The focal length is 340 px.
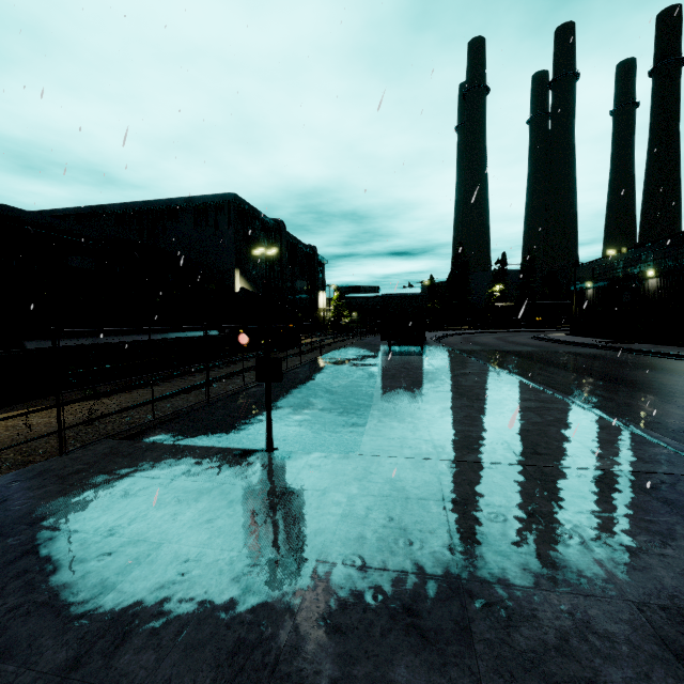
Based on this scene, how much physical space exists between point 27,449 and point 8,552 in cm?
322

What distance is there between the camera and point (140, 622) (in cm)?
250

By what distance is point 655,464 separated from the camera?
501 centimetres

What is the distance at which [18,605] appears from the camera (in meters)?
2.67

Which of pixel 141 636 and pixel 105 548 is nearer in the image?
pixel 141 636

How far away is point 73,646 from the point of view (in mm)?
2324

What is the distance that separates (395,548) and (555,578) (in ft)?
4.37

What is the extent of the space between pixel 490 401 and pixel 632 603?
259 inches

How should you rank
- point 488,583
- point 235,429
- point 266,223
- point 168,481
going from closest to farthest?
point 488,583 < point 168,481 < point 235,429 < point 266,223

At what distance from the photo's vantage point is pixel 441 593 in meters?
2.72

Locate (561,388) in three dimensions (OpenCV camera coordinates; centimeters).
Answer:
(753, 159, 1173)

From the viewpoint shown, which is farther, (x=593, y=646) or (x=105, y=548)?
(x=105, y=548)

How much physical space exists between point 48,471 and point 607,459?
8.42 meters

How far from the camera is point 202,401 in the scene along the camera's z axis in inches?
368

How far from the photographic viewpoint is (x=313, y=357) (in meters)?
21.0

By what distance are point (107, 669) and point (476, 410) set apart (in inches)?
296

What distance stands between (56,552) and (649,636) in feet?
16.2

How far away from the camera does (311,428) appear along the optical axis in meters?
8.15

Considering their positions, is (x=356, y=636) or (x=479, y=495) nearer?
(x=356, y=636)

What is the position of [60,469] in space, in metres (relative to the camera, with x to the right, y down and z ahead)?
(-4.24, 1.92, 5.14)

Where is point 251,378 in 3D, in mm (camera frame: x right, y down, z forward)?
(-3499, 1429, 13250)

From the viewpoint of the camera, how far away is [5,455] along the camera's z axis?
5.48m

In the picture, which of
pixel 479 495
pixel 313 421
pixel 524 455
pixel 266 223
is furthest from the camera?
pixel 266 223
